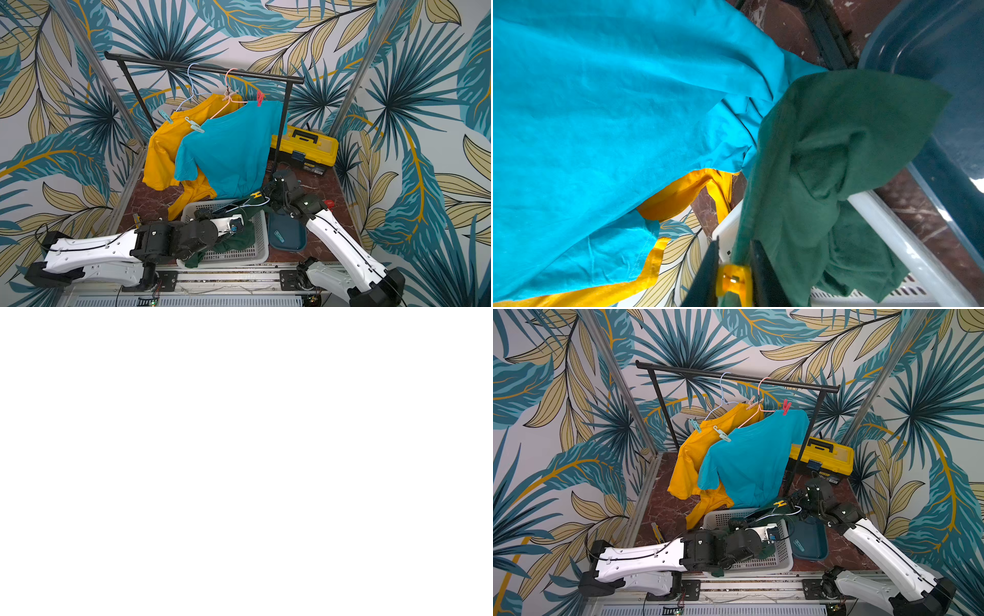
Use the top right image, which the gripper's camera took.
1. depth from camera for the yellow clothespin located at x=734, y=281
(Unit: inches)
3.1
